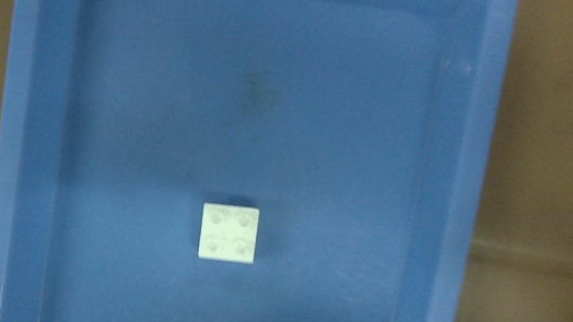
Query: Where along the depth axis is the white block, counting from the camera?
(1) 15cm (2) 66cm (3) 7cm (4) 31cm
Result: (4)
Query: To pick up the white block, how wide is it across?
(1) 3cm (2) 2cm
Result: (1)
